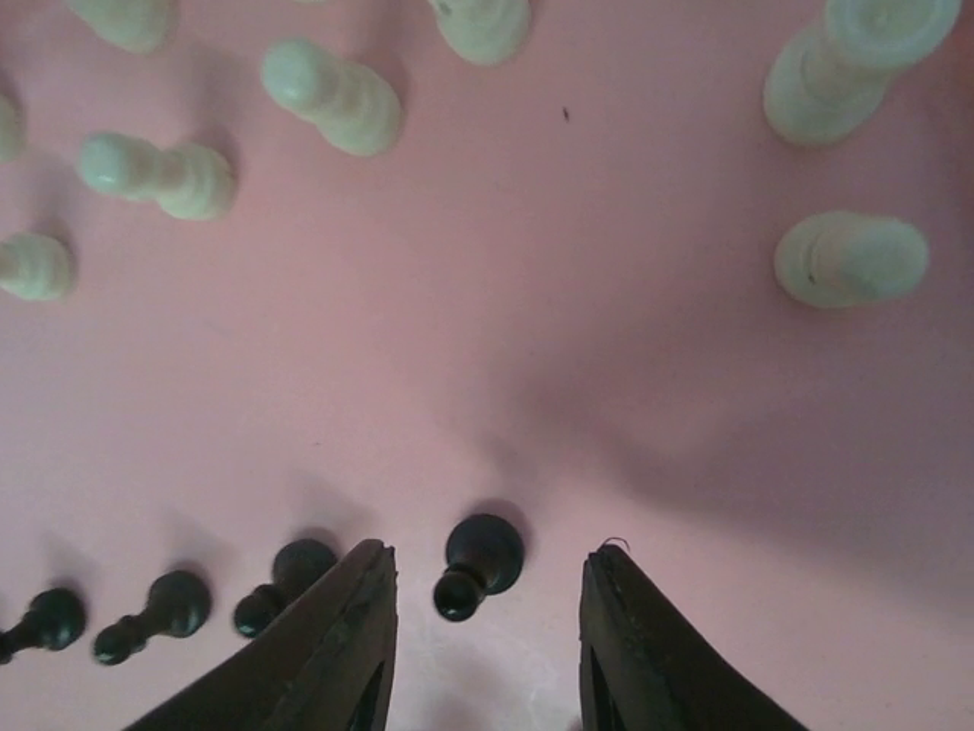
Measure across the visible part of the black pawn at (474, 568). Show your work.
Real span ≈ 1.4 cm
Opposite edges: (446, 561), (515, 579)
Span in pixels = sqrt((515 - 446)^2 + (579 - 561)^2) = 71 px
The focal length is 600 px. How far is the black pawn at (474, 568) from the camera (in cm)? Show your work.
Depth = focal length * real span / span in pixels = 600 * 1.4 / 71 = 11.8 cm
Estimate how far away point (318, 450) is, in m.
0.128
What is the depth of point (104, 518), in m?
0.149
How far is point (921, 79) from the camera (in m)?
0.089
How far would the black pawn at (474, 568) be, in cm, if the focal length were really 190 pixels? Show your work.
Depth = focal length * real span / span in pixels = 190 * 1.4 / 71 = 3.7 cm
